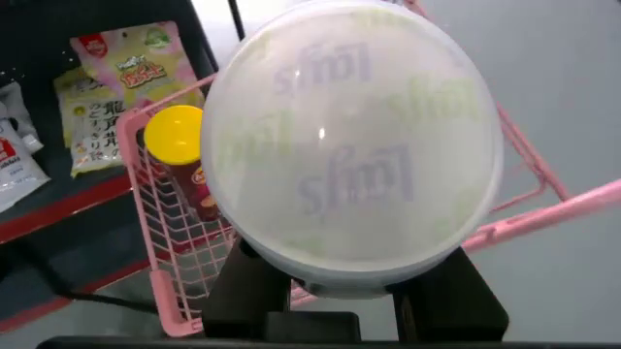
Q: Give the 3D distance separating the spot at x=58, y=42 and the spot at x=59, y=267. Measure in cm.
A: 65.1
Q: Estimate the distance between the camera and the spot at x=18, y=296. Measure in cm.
A: 93.5
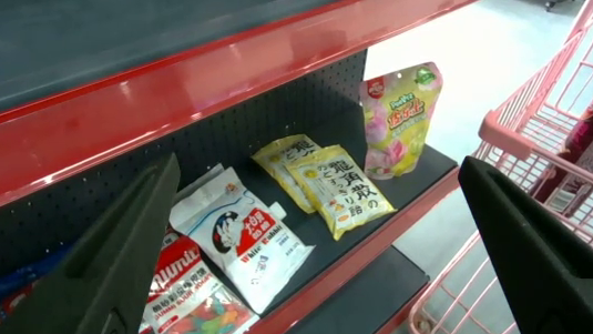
Q: Give the 3D distance separating the spot at x=27, y=120 and the spot at x=274, y=325. Measure in cm.
A: 43.9
Q: Estimate the distance between the camera and the spot at x=574, y=139. Measure in cm.
A: 47.9
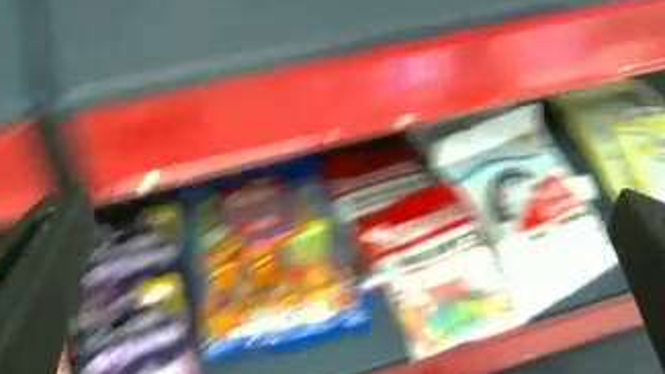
Q: Give the 3D distance separating the spot at x=373, y=88 and the spot at x=179, y=170. Measure in cm.
A: 9.9
Q: Estimate the distance between the camera and the spot at x=138, y=266. Measure in cm.
A: 67.8
